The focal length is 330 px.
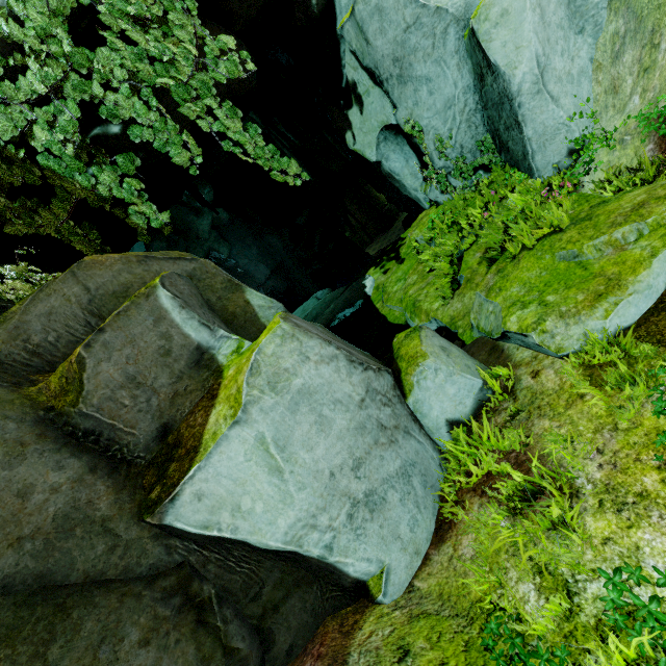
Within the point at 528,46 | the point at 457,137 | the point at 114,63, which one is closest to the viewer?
the point at 114,63

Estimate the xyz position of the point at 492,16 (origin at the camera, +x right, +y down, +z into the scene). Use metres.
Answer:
(2.34, -4.64, 4.88)

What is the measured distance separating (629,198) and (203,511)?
17.8 ft

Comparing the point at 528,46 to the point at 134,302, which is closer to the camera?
the point at 134,302

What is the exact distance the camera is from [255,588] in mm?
2574

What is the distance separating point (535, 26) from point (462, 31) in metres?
1.20

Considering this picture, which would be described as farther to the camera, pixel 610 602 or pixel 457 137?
pixel 457 137

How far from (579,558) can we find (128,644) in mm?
3019

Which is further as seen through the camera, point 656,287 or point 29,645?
point 656,287

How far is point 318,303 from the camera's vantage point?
15938mm

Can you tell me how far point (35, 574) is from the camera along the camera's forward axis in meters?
2.18

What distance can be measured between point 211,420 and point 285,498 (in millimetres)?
817

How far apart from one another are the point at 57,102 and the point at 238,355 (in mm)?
3580

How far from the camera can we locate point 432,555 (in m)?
2.98

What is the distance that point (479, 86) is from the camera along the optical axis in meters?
5.89

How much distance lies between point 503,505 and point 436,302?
14.9ft

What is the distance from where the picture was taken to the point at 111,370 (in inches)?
108

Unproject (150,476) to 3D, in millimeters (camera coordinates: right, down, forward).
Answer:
(-1444, 1131, 2633)

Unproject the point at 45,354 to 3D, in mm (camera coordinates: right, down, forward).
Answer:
(-2871, 213, 3322)

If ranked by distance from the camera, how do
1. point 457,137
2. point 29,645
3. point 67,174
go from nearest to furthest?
point 29,645, point 67,174, point 457,137

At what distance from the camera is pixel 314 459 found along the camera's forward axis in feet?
8.70

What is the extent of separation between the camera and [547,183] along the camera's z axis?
5.97 meters

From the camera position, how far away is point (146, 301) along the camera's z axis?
3041mm
